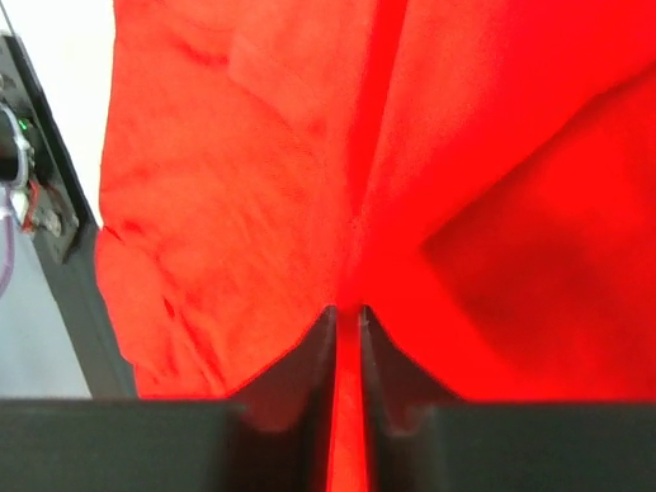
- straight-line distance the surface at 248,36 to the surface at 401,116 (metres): 0.104
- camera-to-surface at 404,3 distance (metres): 0.155
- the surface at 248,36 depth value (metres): 0.215
